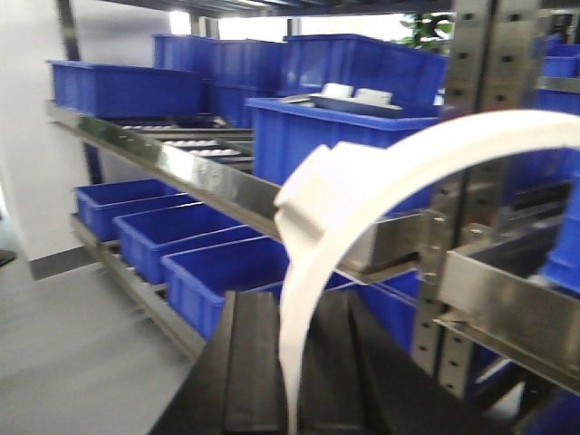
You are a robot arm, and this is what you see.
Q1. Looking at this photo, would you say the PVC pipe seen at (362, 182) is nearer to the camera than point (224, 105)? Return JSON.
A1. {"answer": true}

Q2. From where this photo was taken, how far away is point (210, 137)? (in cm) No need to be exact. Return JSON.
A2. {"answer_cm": 143}

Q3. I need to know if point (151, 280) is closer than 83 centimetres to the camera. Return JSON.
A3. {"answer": false}

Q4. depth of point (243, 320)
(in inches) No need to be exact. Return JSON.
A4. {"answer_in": 4}

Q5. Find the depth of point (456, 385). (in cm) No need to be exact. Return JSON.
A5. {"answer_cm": 77}

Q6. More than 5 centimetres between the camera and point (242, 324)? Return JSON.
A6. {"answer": true}

